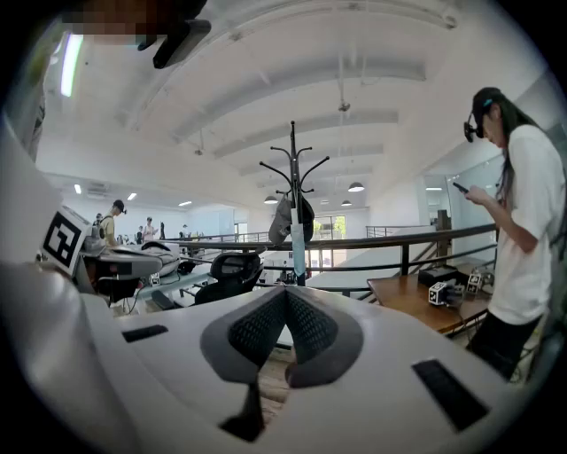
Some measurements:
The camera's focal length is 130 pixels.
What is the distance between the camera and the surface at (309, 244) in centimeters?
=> About 105 cm.
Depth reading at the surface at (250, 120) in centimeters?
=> 273 cm, roughly.
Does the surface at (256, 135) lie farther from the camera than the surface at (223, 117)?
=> Yes.
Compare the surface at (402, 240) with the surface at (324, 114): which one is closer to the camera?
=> The surface at (402, 240) is the nearer one.
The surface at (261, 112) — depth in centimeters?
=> About 253 cm.
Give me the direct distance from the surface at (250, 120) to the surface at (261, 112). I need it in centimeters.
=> Somewhere around 37 cm.
